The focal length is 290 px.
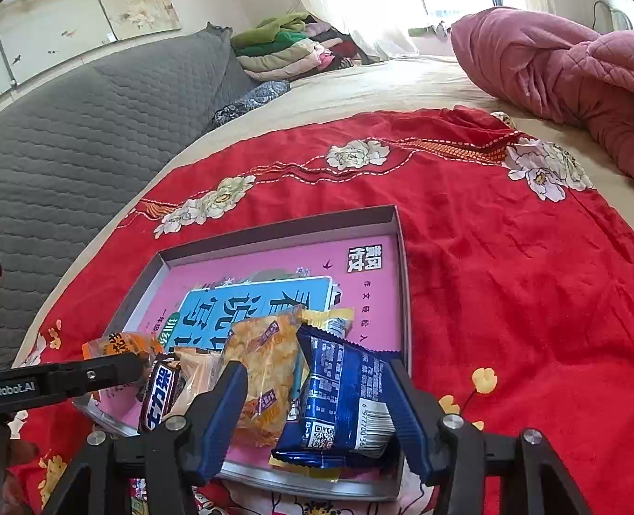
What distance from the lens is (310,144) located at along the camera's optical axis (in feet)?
1.593

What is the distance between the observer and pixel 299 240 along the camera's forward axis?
288 millimetres

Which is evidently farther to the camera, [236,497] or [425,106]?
[425,106]

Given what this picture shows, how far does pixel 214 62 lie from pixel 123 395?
5.316 ft

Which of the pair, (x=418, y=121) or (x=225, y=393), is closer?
(x=225, y=393)

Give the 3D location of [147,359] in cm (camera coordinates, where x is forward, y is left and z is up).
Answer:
(20.6, 14.8, -8.4)

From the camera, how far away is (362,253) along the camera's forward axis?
0.835ft

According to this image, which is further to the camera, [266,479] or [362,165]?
[362,165]

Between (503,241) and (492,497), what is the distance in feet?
0.654

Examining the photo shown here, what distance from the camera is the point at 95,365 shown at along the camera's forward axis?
0.151 m

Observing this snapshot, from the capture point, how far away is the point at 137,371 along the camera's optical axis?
18.0 cm

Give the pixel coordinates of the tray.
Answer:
(394, 226)

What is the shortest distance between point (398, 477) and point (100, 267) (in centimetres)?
57.9

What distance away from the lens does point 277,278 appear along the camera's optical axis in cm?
26.4

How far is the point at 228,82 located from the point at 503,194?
1533 millimetres

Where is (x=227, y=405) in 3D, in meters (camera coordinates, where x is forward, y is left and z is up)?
(0.085, 0.031, -0.050)

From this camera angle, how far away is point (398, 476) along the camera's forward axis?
9.4cm

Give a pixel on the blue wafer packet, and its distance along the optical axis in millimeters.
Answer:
(343, 404), 118 millimeters

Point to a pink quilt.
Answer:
(590,82)

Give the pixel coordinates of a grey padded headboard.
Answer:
[62,133]

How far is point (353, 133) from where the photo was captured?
1.535ft
